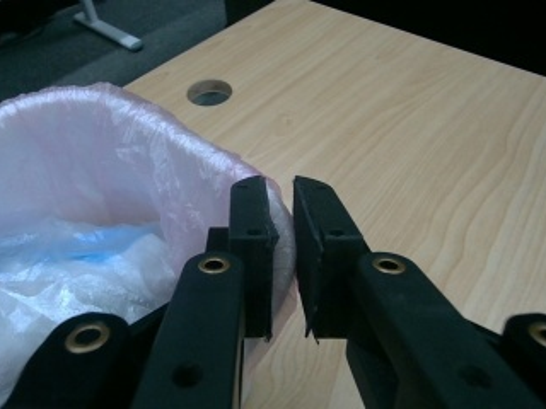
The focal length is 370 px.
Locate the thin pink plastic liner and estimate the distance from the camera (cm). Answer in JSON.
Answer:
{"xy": [60, 162], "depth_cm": 16.9}

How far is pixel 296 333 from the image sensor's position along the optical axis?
0.788 feet

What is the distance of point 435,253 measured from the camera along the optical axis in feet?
0.918

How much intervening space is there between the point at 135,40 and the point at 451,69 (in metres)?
1.648

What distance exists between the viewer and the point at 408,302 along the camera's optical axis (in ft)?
0.212

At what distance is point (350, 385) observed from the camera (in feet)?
0.726

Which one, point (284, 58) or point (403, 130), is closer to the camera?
point (403, 130)

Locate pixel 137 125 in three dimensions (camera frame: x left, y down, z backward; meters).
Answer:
(0.057, -0.033, -0.151)

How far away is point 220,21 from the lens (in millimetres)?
1884

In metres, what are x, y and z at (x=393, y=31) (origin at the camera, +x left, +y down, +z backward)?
(-0.153, -0.222, -0.482)

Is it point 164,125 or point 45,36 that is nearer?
point 164,125

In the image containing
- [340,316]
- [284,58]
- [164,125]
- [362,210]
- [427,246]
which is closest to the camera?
[340,316]

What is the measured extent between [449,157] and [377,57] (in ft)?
0.564

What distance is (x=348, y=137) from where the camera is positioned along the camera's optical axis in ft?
1.175

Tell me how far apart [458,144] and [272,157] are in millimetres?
173

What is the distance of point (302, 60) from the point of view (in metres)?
0.441

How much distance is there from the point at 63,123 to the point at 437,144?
31.3 centimetres

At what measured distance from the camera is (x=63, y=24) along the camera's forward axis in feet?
6.106
